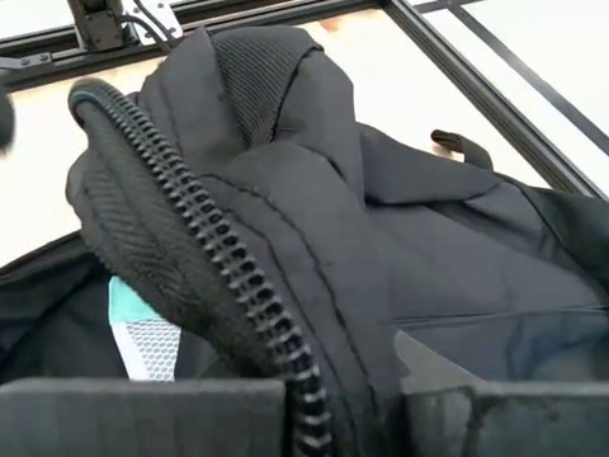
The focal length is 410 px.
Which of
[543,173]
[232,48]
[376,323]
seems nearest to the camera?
[376,323]

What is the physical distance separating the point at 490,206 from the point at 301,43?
24.2cm

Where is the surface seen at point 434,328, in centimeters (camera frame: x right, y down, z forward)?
(8.6, 6.6, 27.9)

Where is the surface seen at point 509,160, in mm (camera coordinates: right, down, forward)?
(202, -67, 422)

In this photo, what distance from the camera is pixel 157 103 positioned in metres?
0.173

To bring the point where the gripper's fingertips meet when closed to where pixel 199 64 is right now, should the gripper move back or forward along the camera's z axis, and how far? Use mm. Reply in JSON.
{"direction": "forward", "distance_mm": 63}

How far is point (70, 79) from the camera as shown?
446mm

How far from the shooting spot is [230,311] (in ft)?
0.242

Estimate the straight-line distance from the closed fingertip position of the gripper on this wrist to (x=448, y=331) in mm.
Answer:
199

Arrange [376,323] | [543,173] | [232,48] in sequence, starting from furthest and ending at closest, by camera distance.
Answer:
[543,173]
[232,48]
[376,323]

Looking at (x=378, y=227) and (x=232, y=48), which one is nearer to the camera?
(x=232, y=48)

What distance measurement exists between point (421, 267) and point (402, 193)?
0.202 feet

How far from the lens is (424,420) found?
47 millimetres

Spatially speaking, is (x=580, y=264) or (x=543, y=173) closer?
(x=580, y=264)

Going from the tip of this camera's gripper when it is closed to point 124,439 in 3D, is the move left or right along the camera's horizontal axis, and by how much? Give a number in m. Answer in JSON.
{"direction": "left", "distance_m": 0.018}

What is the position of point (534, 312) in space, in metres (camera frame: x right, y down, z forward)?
(0.159, 0.059, 0.296)

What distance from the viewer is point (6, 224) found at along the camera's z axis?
0.352 meters

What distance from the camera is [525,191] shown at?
350 millimetres

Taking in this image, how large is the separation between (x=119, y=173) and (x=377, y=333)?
2.46 inches

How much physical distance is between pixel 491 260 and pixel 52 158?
1.351 ft

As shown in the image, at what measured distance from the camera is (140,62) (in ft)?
1.516

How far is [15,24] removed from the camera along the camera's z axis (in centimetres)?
46.0

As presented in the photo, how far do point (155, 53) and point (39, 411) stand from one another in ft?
1.661

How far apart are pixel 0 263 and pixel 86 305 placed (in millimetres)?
104

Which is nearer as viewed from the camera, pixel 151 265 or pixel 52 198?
pixel 151 265

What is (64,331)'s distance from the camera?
29.1 cm

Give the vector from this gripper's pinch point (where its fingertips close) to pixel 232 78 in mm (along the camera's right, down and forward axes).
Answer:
(-32, -81, 58)
